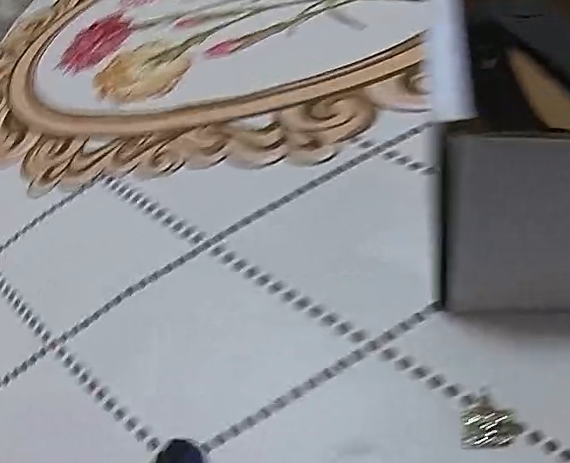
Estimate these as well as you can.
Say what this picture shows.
It shows a white surface printed with dotted diagonal lines and a framed flower design, with a grey open box on the right and a small shiny metallic-looking item near the bottom right.

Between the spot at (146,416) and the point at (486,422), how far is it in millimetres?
about 94 millimeters

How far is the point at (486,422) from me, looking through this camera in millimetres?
about 118 millimeters

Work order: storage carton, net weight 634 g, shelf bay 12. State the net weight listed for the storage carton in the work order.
The listed net weight is 634 g.

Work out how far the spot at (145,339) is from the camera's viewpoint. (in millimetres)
about 157 millimeters

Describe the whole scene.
A white patterned covering with crossing dotted lines fills most of the view, with red and yellow flowers inside an ornate tan border at the top left. A grey box with dark contents stands at the right edge, and a small shiny gold-and-silver item lies near the bottom right. A dark rounded tip pokes in at the bottom edge, and the image is somewhat blurry.

